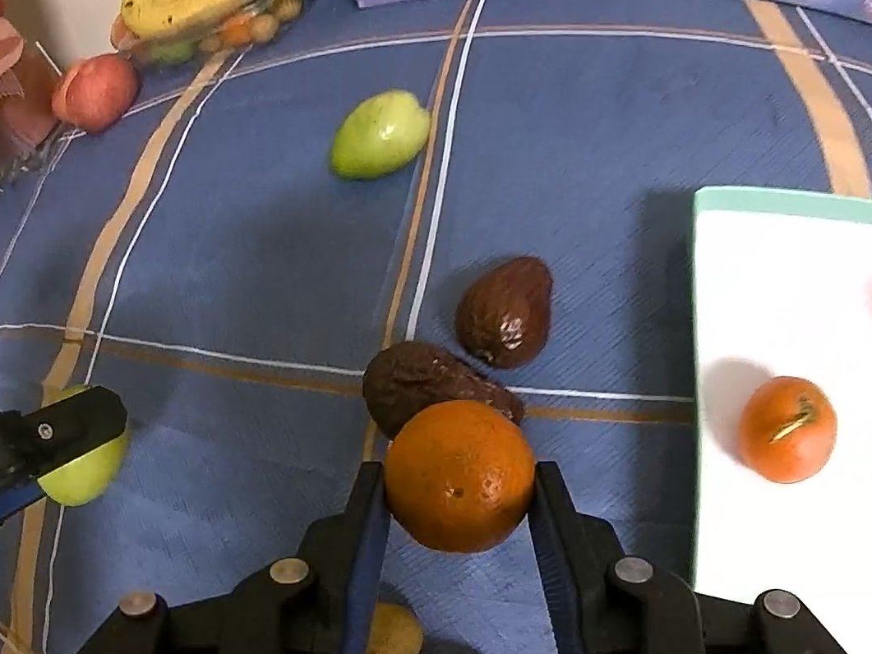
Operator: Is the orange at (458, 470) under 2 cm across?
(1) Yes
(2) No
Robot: 2
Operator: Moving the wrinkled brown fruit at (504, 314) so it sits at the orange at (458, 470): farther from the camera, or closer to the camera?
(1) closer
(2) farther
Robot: 1
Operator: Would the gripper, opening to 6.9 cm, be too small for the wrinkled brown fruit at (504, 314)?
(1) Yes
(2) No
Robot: 2
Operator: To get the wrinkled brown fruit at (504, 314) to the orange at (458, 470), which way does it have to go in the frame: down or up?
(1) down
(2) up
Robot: 1
